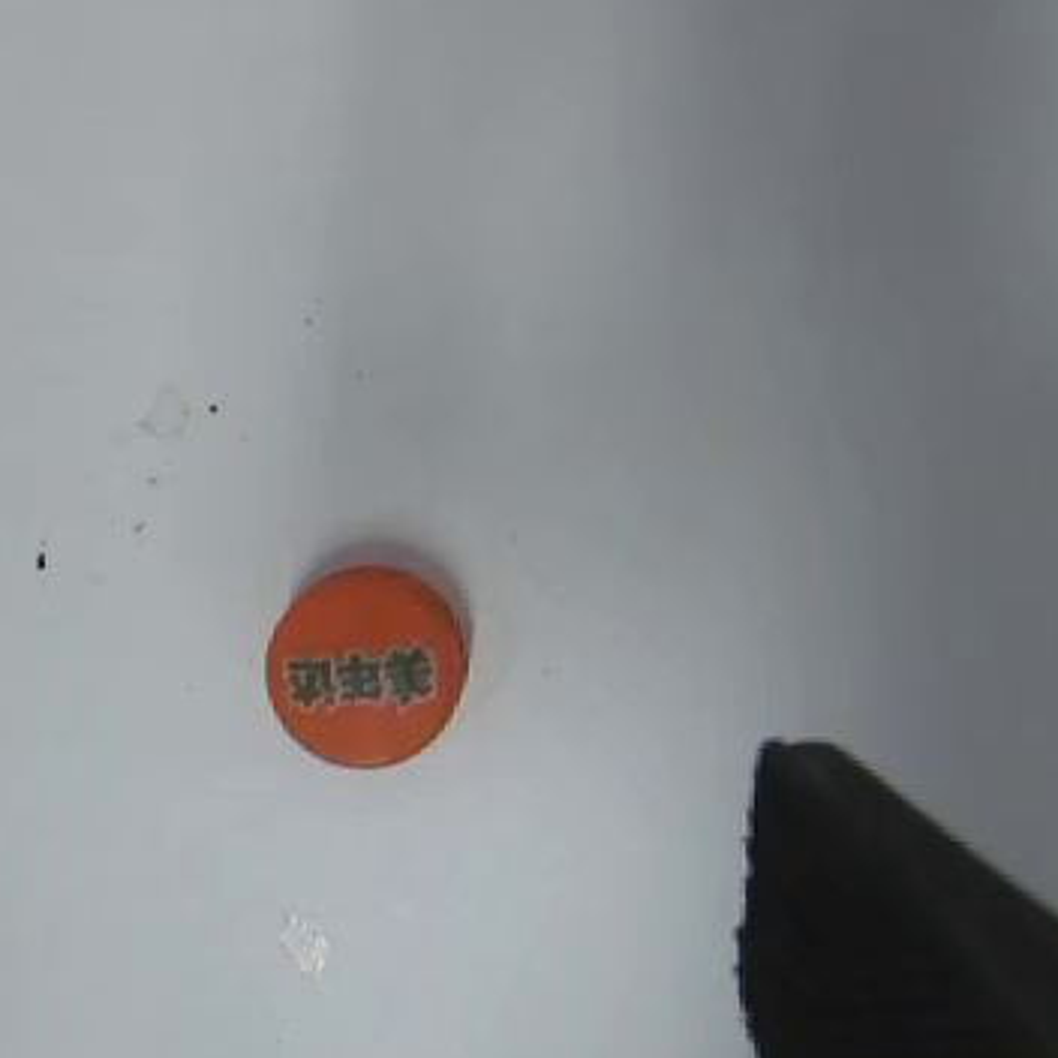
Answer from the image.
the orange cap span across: 29 millimetres
